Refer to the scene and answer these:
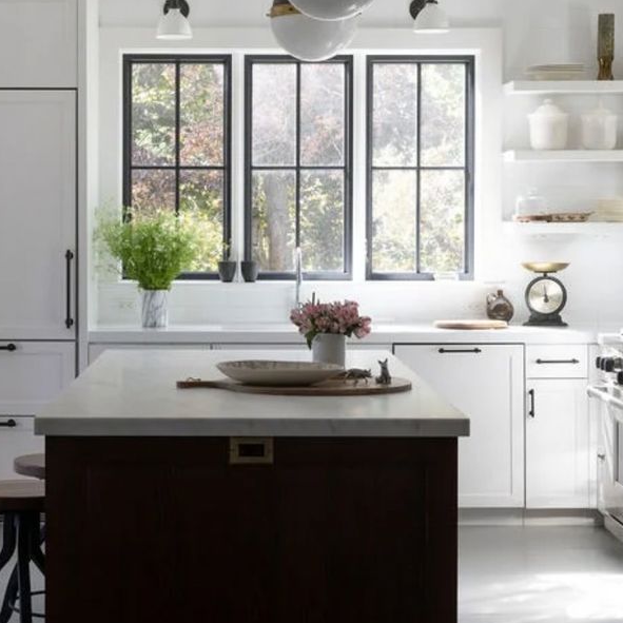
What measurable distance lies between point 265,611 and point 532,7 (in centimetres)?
428

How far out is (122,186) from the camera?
6924 millimetres

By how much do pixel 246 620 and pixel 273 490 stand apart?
1.08ft

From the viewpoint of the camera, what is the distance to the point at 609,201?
21.8 feet

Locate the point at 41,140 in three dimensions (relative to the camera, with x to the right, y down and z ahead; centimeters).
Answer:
(-126, -79, 629)

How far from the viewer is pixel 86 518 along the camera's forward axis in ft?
11.2

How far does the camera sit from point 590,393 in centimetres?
627

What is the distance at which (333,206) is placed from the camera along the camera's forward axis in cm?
698

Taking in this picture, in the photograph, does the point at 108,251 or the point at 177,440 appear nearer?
the point at 177,440

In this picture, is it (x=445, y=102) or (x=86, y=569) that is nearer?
(x=86, y=569)

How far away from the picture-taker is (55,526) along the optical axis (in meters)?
3.39

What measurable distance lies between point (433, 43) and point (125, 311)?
2048 mm

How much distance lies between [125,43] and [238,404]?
140 inches

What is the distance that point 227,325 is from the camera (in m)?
6.76

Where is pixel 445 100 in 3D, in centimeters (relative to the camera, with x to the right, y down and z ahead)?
(69, -108, 696)

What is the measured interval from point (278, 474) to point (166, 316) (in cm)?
320

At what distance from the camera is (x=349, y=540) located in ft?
11.2

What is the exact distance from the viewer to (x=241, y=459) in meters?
3.39

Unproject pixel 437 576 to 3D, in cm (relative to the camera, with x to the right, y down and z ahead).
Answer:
(31, 65, 339)

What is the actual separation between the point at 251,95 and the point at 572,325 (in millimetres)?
1990

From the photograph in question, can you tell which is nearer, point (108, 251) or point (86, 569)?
point (86, 569)
